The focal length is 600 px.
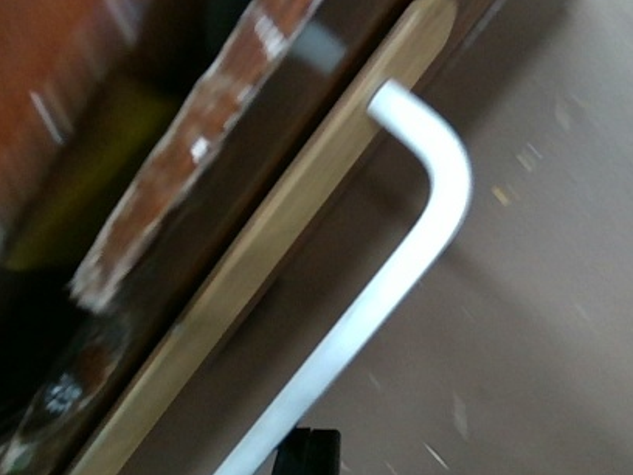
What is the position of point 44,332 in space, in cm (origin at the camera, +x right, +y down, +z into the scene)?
(-4.9, 1.7, 11.1)

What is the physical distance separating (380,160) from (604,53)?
108mm

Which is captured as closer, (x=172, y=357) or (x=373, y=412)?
(x=172, y=357)

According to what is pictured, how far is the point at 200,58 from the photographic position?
0.093 metres

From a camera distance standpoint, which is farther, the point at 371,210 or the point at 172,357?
the point at 371,210

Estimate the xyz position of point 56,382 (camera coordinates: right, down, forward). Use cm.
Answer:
(-5.1, 2.8, 12.0)

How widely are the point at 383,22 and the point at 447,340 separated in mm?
195

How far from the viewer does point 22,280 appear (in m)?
0.100

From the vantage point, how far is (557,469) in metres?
0.263

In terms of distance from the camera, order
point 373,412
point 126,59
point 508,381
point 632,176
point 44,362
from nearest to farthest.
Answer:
point 126,59 → point 44,362 → point 632,176 → point 508,381 → point 373,412

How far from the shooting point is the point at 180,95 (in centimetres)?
9.5

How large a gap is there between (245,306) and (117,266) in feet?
0.171

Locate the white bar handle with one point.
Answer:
(444,210)

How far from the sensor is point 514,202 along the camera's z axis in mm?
268

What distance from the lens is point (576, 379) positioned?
26.0 centimetres

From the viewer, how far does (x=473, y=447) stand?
0.906 ft

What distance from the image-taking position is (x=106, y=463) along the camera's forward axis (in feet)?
0.478

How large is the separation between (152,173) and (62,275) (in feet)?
0.080
